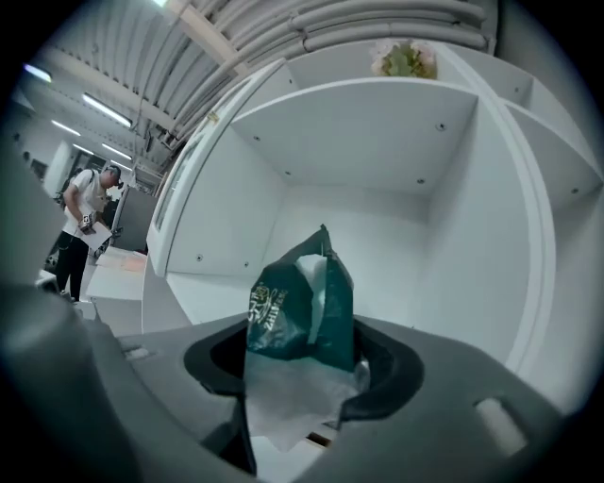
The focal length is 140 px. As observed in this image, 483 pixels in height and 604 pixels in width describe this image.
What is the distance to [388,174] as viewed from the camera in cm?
25.0

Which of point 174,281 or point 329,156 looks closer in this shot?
point 174,281

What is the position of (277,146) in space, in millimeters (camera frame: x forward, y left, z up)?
(275, 54, 202)

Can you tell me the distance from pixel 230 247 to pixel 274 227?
0.15m

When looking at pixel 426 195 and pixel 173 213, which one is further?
pixel 426 195

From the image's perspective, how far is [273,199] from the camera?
15.57 inches

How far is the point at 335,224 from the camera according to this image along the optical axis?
339mm

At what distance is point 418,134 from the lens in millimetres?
141

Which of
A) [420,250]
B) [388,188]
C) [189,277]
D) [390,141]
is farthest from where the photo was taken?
[388,188]

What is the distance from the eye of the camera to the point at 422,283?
21.7cm

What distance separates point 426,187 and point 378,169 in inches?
4.29

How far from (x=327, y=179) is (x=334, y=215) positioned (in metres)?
0.10

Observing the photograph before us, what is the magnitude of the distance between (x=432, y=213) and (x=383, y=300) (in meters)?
0.20

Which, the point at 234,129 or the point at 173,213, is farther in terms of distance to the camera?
the point at 234,129

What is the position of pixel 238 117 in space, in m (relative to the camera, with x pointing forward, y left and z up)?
(0.215, 0.127, 0.241)

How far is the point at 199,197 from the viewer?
22.4 centimetres

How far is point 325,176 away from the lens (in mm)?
341

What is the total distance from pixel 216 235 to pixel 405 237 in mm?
397

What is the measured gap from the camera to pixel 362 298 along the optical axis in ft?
0.90

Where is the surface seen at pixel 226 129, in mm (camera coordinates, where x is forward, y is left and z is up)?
(226, 156, 224)

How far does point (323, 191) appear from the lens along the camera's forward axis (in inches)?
14.68

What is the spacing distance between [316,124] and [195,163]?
0.719 feet

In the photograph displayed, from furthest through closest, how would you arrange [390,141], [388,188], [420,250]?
[388,188]
[420,250]
[390,141]
